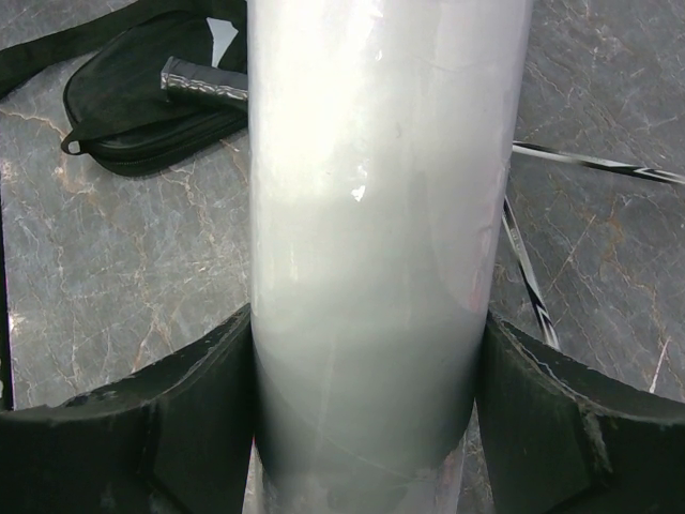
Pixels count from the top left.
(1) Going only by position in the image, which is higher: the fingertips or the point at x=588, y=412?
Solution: The fingertips are higher in the image.
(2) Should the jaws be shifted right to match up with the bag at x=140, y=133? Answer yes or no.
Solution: No.
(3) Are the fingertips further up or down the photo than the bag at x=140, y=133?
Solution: The fingertips are further down in the photo.
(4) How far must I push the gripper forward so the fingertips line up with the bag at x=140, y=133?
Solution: Ignoring sideways offset, the bag at x=140, y=133 is ahead of the fingertips along the tool axis by 17.9 centimeters.
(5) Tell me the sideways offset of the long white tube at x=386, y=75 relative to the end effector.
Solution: With respect to the gripper tips, the lateral displacement of the long white tube at x=386, y=75 is 0.4 centimeters to the right.
